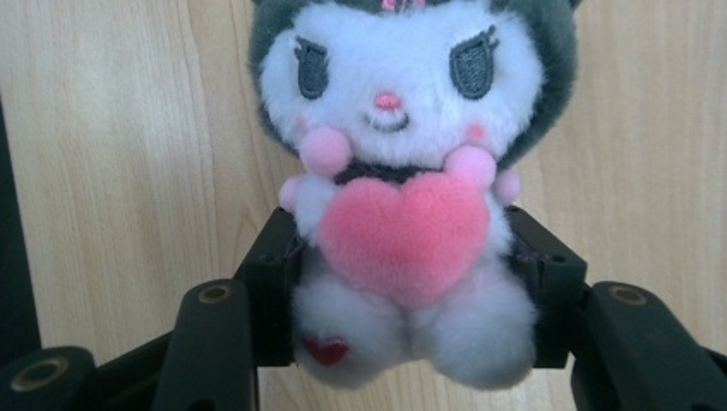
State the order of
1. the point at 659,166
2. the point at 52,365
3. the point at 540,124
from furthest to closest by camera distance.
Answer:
1. the point at 659,166
2. the point at 540,124
3. the point at 52,365

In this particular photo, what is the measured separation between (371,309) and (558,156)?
131 millimetres

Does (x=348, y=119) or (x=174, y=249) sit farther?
(x=174, y=249)

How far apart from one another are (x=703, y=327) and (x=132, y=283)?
10.02 inches

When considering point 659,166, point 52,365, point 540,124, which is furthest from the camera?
point 659,166

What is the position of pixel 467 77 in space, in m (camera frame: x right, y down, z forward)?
(0.020, -0.024, 0.071)

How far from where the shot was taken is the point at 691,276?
0.535 feet

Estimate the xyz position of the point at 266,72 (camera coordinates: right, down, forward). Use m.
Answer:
(-0.021, -0.028, 0.079)

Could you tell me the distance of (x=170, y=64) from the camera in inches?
6.54

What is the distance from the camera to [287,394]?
166 millimetres

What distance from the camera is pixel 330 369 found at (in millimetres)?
73

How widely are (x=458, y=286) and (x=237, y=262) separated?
0.120 meters

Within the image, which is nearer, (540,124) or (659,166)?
(540,124)

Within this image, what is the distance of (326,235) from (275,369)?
0.392 feet

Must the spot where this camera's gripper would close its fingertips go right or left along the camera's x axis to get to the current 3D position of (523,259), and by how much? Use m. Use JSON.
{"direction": "right", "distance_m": 0.026}

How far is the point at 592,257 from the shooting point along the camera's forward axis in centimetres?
16.4

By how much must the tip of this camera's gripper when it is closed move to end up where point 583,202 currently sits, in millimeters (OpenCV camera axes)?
(89, -8, 51)

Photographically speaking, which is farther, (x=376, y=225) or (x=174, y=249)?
(x=174, y=249)

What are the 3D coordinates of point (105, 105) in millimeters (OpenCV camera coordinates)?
(-116, -45, 167)

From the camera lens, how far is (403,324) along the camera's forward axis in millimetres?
74

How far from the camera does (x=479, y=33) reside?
0.070 meters

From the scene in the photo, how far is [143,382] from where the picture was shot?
0.063m

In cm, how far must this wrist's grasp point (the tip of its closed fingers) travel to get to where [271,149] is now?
7.9

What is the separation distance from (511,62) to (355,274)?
0.051m

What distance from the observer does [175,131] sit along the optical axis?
0.166 metres

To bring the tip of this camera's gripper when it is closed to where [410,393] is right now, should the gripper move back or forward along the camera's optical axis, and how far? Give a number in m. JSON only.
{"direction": "forward", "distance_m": 0.053}

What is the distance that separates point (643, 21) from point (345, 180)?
6.72 inches
